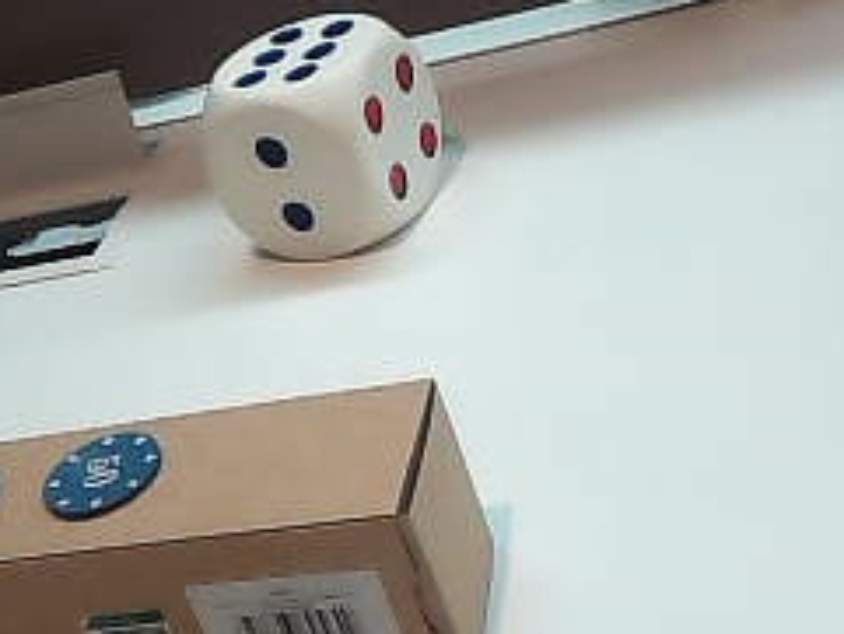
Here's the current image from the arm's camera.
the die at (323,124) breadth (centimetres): 10.6
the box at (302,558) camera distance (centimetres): 44.7
